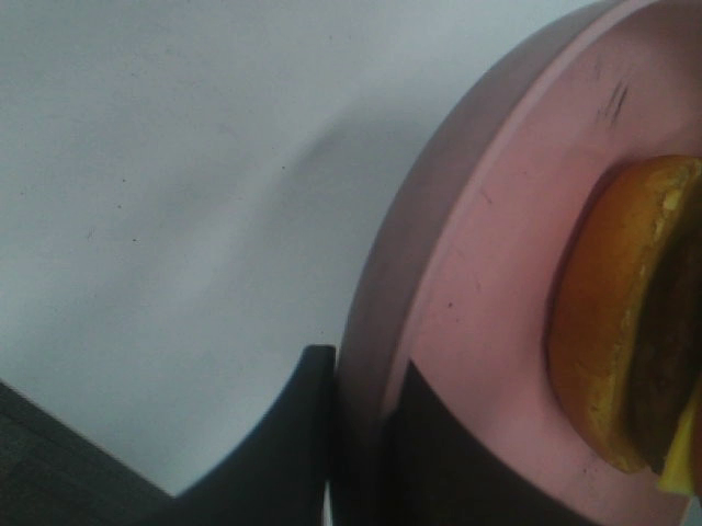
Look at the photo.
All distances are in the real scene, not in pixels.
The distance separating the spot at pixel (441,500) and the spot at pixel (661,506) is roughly 16.2 cm.
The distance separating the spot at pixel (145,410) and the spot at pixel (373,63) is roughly 20.0 cm.
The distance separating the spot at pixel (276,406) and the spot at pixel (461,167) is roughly 5.1 cm.
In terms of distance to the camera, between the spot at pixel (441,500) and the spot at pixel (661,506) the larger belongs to the spot at pixel (661,506).
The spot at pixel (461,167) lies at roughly 9.6 cm from the camera.
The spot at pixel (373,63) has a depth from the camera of 28.6 cm.
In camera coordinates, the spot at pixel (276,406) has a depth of 8.9 cm.
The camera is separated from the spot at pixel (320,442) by 8.2 cm.
